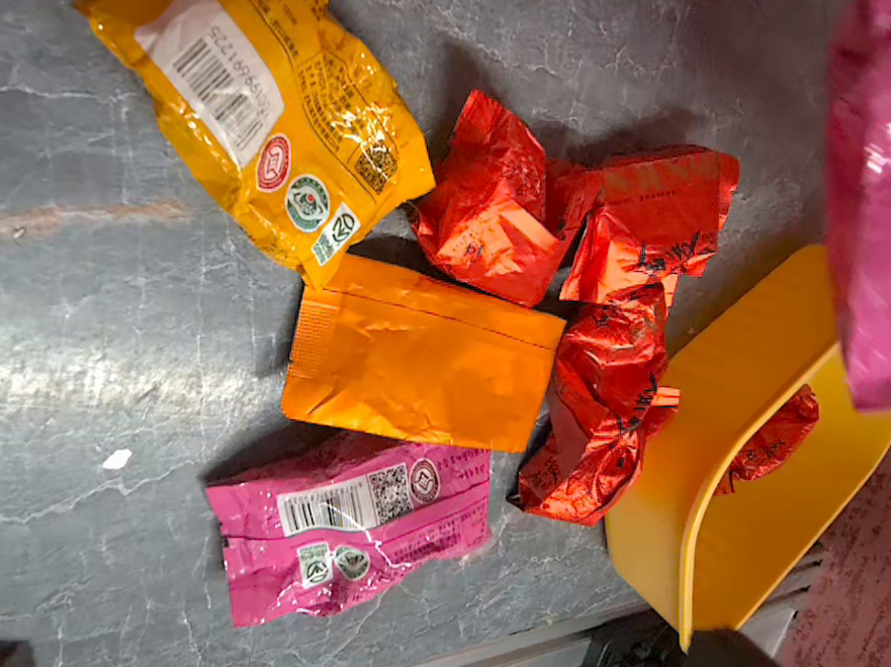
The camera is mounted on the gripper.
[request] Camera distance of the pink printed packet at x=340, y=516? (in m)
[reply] 0.233 meters
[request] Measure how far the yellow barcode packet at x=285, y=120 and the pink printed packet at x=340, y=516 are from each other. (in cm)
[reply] 12.8 centimeters
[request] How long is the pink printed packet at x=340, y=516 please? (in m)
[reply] 0.108 meters
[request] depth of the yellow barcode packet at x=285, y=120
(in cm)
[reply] 17.8 centimeters
